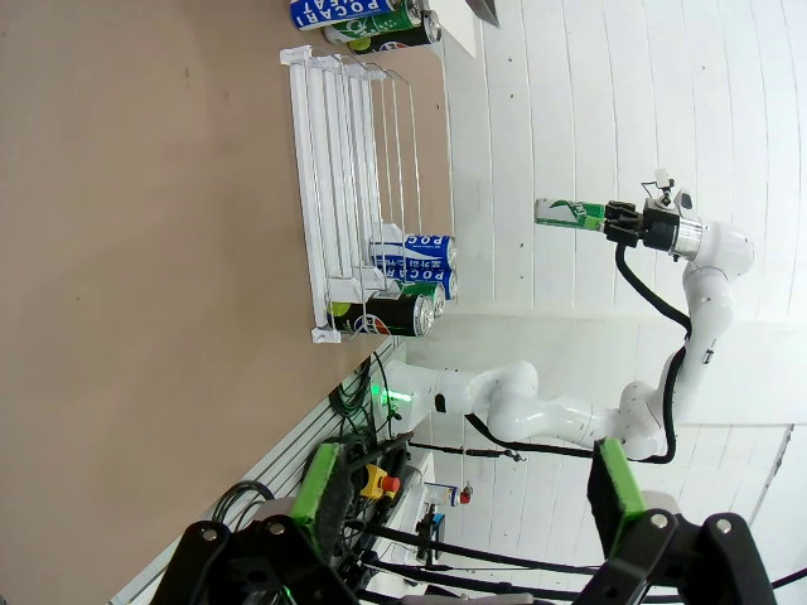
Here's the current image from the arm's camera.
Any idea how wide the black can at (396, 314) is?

I'd estimate 5.1 cm.

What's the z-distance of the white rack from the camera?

60.5 cm.

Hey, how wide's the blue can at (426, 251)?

Roughly 5.3 cm.

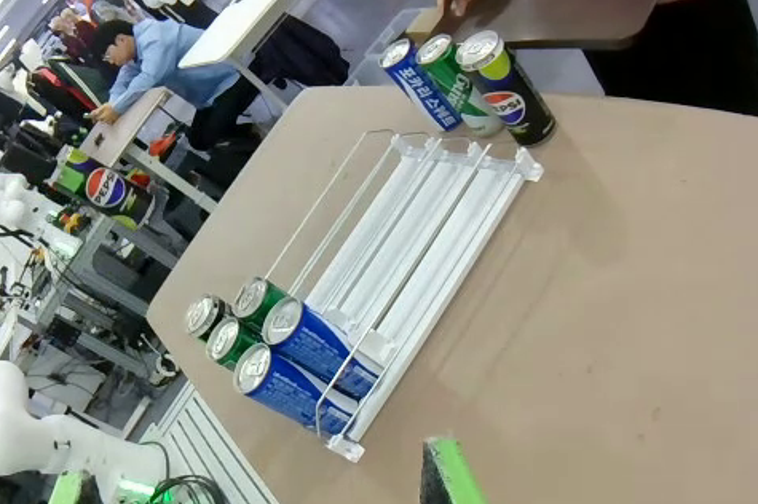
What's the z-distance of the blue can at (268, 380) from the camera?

53.1 cm.

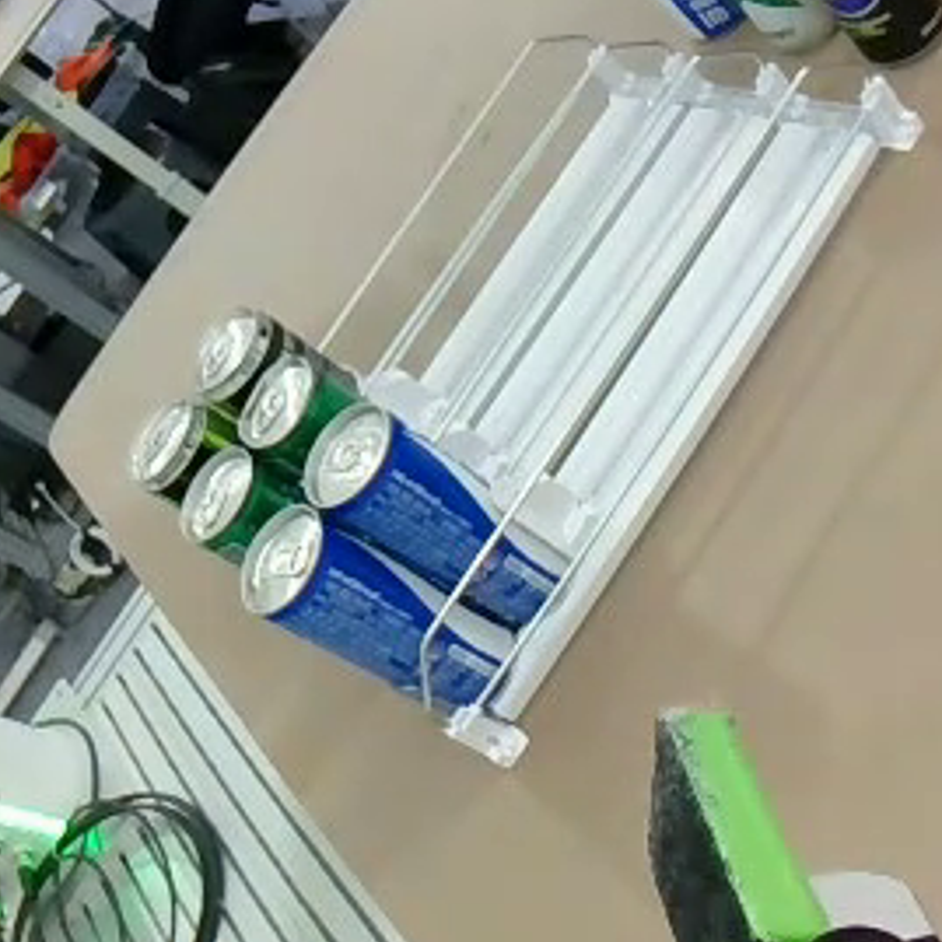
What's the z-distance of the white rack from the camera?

69.6 cm.

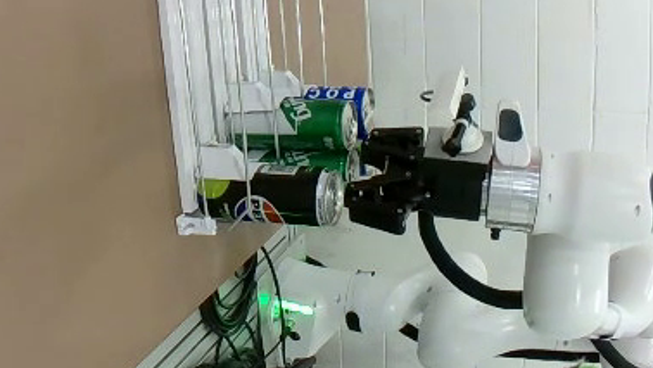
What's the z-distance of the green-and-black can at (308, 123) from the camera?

62.3 cm.

